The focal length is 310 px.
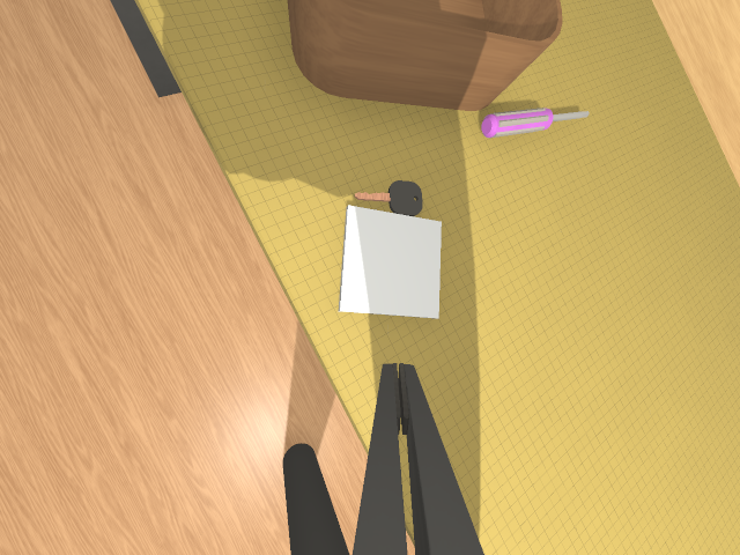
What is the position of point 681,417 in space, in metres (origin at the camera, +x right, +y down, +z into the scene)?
(0.314, 0.141, 0.314)

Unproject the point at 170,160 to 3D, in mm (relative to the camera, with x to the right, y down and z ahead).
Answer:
(-552, -325, 864)

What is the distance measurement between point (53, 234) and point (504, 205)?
101.6 centimetres

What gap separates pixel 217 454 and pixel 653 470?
2.894 feet

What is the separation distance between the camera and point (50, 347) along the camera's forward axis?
733 millimetres

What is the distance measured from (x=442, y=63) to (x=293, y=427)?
2.967ft

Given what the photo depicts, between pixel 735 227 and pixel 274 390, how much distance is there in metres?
0.944

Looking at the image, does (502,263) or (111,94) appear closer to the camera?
(502,263)

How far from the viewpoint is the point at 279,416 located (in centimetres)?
86.4

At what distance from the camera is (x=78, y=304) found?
2.492 feet

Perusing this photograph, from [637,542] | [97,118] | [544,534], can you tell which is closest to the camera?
[544,534]

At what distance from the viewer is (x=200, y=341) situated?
0.829 m

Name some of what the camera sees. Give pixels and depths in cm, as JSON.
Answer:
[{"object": "screwdriver", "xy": [523, 121], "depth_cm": 27.4}, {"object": "tile", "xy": [390, 264], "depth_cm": 23.3}, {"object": "key", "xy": [398, 198], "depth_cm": 24.4}]

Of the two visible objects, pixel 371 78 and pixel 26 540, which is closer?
pixel 371 78

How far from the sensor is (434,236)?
0.247 meters

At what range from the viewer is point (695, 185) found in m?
0.373

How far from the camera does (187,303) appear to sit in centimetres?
83.2

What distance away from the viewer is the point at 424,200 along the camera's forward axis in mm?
256
